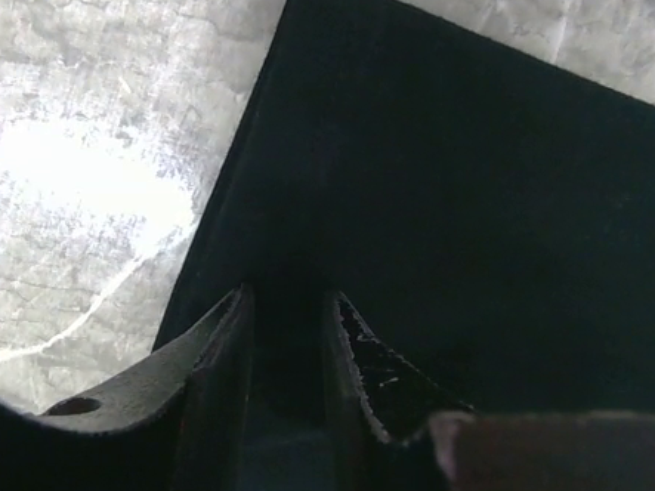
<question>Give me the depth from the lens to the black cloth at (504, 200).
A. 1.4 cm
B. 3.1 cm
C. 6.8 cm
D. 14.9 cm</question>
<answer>D</answer>
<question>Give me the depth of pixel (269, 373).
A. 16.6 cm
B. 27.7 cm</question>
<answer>A</answer>
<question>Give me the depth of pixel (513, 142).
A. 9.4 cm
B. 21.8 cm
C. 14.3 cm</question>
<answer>C</answer>
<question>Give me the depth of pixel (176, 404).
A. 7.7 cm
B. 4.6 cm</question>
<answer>A</answer>
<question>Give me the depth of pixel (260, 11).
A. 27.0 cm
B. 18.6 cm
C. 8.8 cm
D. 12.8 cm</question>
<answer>D</answer>
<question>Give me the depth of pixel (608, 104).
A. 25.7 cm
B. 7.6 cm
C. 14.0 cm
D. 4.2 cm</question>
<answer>C</answer>
